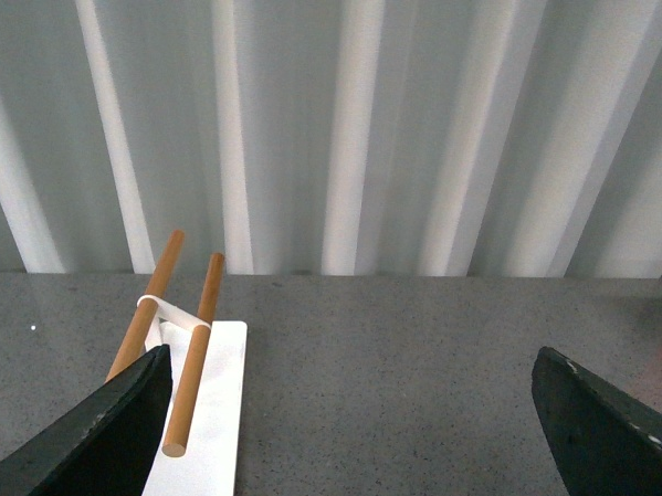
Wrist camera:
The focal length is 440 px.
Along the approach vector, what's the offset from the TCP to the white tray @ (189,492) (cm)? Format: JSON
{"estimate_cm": 14.5}
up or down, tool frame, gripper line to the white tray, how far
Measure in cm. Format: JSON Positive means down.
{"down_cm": 27.0}
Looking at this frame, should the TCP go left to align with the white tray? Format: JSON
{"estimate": true}
